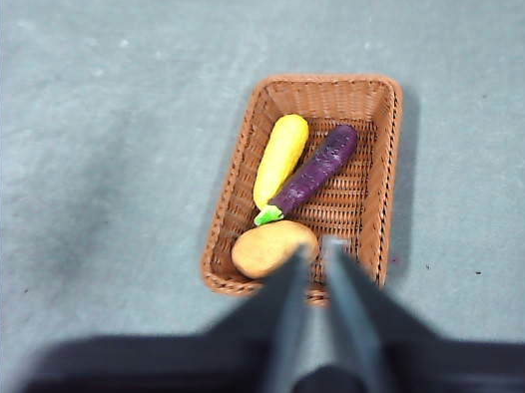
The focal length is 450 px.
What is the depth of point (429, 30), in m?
0.678
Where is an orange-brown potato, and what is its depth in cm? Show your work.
Position in the image: (272, 247)
Edge pixels: (233, 261), (314, 233)
Span in the image = √((314 − 233)² + (261 − 233)²) = 86 px
True span ≈ 8.9 cm
Distance = focal length × true span / span in the image = 450 × 8.9 / 86 = 46.6 cm
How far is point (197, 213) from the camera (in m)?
0.576
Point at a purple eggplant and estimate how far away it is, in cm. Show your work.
Position in the image: (320, 169)
Edge pixels: (271, 221), (354, 129)
Span in the image = √((354 − 271)² + (221 − 129)²) = 124 px
True span ≈ 14.9 cm
Distance = focal length × true span / span in the image = 450 × 14.9 / 124 = 54.1 cm
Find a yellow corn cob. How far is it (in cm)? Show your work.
Position in the image: (280, 159)
Edge pixels: (261, 209), (297, 114)
Span in the image = √((297 − 261)² + (209 − 114)²) = 102 px
True span ≈ 12.9 cm
Distance = focal length × true span / span in the image = 450 × 12.9 / 102 = 56.9 cm
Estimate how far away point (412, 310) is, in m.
0.476
